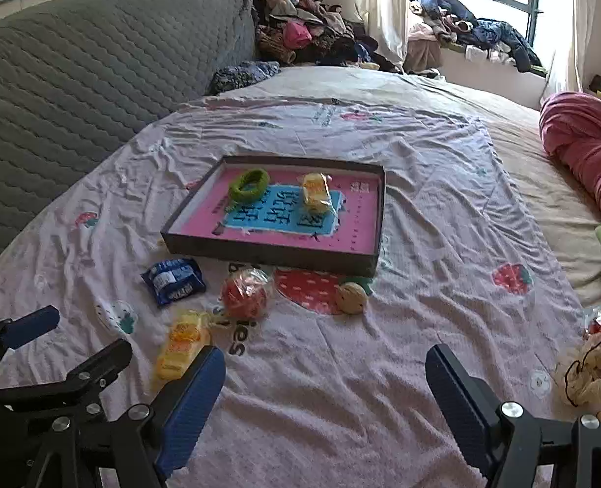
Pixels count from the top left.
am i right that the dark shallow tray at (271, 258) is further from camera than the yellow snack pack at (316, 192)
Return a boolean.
False
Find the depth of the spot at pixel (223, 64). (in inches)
49.4 inches
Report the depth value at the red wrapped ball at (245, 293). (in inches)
11.4 inches
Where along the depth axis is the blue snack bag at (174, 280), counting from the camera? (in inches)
13.6 inches
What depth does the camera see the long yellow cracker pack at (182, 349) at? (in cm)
26.0 centimetres
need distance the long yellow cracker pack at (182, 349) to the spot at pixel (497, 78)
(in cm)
304.4 centimetres
